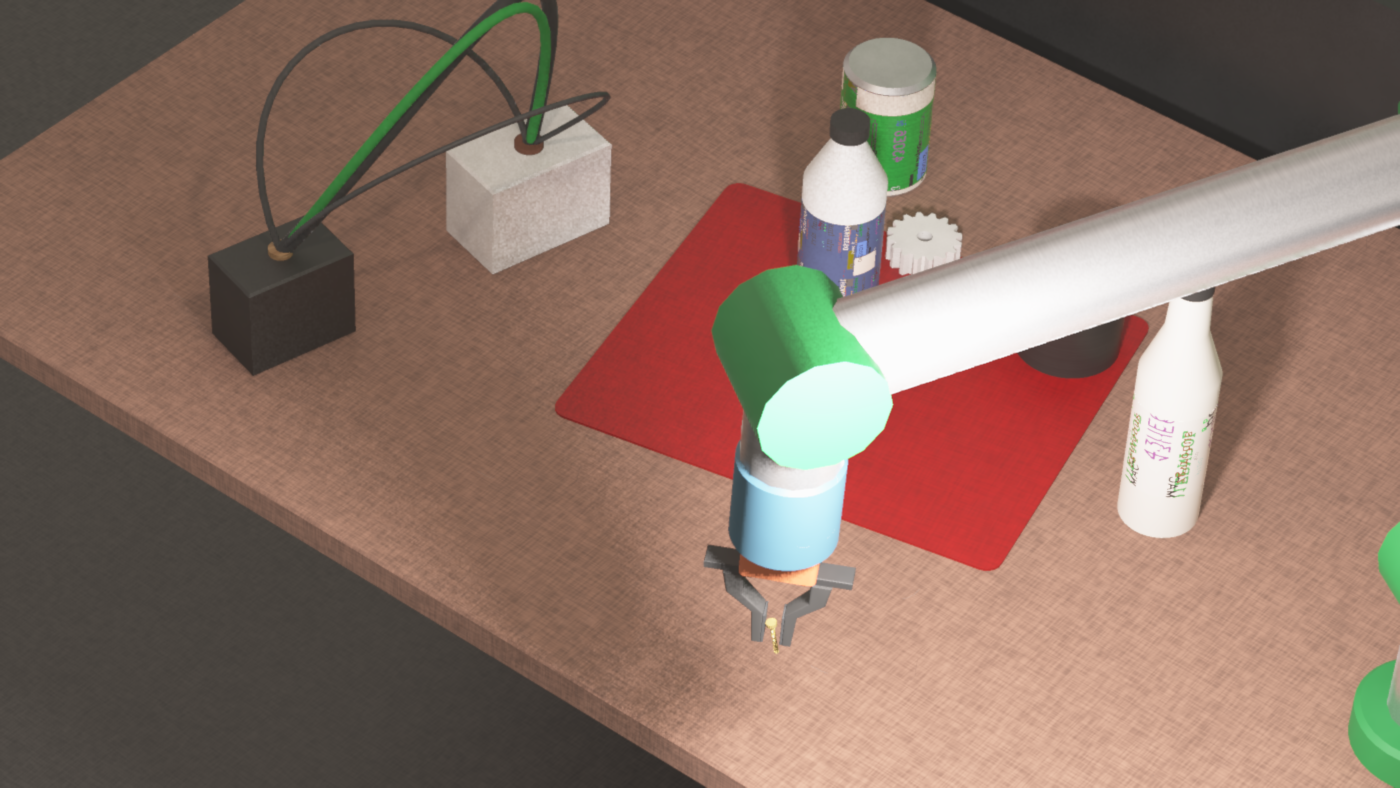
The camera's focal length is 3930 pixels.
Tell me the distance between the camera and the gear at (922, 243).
3.08 m

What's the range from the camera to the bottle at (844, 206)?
2.94 m

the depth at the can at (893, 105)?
3.09 m

